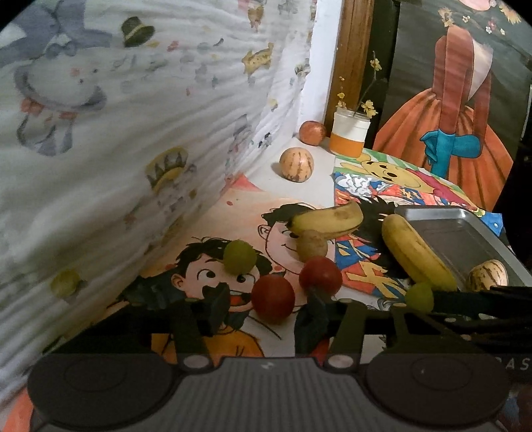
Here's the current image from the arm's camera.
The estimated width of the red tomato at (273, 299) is 29 mm.
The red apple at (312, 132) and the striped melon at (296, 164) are 240 mm apart.
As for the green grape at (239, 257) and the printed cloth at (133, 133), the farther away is the green grape.
